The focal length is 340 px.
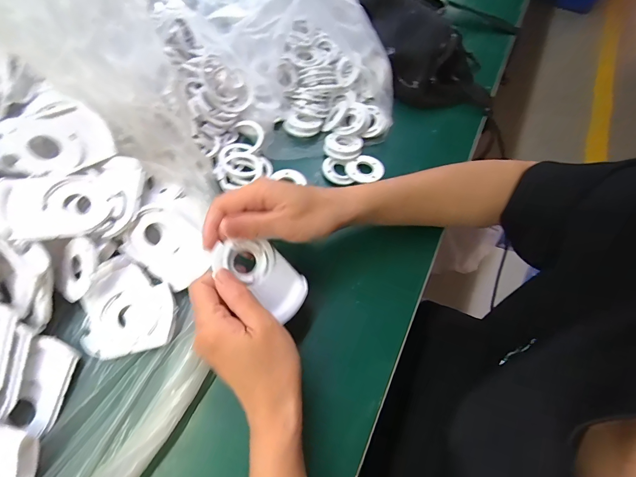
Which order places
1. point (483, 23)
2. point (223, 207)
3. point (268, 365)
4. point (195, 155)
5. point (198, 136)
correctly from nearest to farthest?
point (268, 365), point (223, 207), point (195, 155), point (198, 136), point (483, 23)

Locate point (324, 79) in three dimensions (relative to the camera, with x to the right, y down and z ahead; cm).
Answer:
(0.8, -21.3, 45.1)

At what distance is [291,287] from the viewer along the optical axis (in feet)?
0.969

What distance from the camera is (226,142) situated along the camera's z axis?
41.4 cm

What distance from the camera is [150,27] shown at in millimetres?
346

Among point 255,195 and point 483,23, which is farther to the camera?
point 483,23

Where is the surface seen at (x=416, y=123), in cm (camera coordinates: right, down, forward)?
(15.7, -18.3, 53.3)

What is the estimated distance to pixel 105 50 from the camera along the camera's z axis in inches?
13.40

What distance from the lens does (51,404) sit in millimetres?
279

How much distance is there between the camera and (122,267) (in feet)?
1.058

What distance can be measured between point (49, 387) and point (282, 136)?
351 mm

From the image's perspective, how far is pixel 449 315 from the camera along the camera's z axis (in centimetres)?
52.4

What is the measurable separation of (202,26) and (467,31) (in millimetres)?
503

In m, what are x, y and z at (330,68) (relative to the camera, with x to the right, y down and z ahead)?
(0.017, -0.226, 0.446)

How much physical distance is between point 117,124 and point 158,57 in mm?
96

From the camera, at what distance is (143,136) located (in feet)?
1.097

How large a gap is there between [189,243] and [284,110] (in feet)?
0.701

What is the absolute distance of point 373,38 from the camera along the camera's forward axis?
0.443 m

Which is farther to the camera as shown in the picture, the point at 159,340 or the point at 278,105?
the point at 278,105

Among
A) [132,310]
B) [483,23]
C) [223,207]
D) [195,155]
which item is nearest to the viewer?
[223,207]

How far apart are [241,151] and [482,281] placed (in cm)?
98.1

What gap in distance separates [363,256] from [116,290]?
257 millimetres

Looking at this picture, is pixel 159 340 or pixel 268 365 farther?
pixel 159 340
